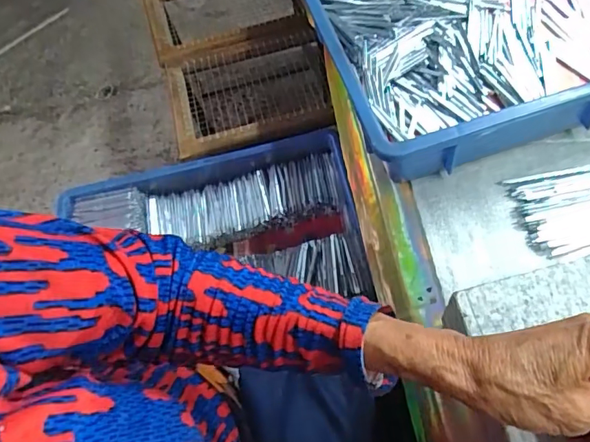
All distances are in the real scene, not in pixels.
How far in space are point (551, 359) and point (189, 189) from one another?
0.651 metres

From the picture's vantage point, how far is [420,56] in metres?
0.493

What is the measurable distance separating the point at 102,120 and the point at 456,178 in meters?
1.164

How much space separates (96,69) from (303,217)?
1.011 meters

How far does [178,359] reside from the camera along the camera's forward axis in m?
0.333

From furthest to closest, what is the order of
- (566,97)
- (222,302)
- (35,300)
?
(566,97), (222,302), (35,300)

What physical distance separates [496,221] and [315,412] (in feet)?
0.764

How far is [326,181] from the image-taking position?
2.456 feet

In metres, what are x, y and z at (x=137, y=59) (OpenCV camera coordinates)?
(-0.463, -0.490, 1.486)

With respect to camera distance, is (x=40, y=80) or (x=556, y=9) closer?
(x=556, y=9)

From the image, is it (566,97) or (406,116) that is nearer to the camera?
(566,97)

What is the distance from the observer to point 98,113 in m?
1.392

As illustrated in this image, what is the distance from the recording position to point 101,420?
10.45 inches

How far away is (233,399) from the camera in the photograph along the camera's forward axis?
0.422 m

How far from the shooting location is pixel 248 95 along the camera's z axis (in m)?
1.174

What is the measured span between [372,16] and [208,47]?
0.511m

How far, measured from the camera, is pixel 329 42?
0.461 m

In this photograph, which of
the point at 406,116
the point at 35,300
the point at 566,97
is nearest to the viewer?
the point at 35,300

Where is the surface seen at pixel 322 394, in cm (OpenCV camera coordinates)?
(2.7, 15.3, 43.8)

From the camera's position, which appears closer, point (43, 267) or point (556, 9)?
point (43, 267)

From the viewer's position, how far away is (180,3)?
1.590 meters

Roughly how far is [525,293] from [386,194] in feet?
0.613

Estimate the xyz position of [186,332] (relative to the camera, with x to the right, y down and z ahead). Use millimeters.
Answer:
(-63, 67, 311)
